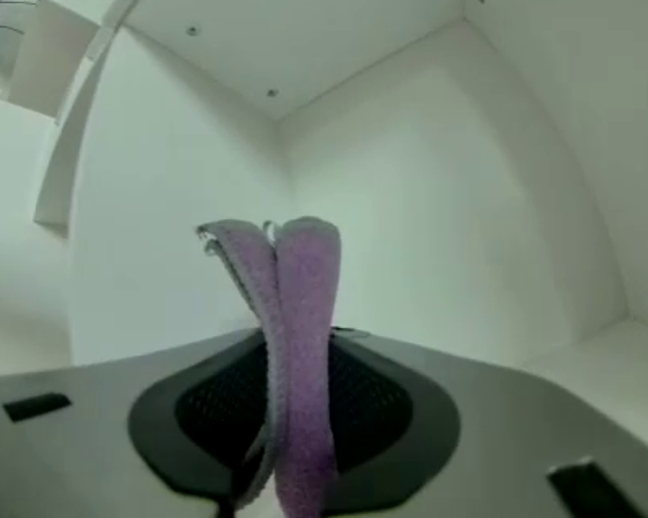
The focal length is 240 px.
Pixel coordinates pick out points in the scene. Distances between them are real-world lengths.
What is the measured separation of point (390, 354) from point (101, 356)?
0.131m

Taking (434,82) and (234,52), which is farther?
(434,82)

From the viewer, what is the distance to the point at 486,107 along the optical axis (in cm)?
21.1

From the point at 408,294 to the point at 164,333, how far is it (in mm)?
224

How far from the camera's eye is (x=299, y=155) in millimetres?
312

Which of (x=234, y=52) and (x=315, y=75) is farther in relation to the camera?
(x=315, y=75)

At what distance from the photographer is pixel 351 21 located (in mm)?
188

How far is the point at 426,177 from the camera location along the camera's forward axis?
24.7 cm

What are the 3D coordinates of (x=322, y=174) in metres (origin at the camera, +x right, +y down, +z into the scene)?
(-0.001, -0.107, 0.299)

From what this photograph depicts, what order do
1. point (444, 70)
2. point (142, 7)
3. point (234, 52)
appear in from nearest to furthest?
point (142, 7) < point (234, 52) < point (444, 70)

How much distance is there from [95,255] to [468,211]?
0.302 m

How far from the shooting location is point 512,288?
21.5 cm

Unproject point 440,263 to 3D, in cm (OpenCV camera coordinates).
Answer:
(12.0, 0.8, 24.5)

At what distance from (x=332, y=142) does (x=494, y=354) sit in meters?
0.303

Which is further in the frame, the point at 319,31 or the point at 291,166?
the point at 291,166

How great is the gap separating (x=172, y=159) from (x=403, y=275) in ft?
0.803

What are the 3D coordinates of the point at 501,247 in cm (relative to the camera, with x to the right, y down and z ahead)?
(17.4, -0.5, 21.9)

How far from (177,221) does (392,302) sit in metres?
0.222

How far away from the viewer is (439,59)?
0.737 ft

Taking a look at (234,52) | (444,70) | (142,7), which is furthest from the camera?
(444,70)

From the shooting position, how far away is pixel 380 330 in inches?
10.75

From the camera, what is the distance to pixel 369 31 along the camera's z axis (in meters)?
0.207

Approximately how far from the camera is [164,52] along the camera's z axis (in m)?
0.148
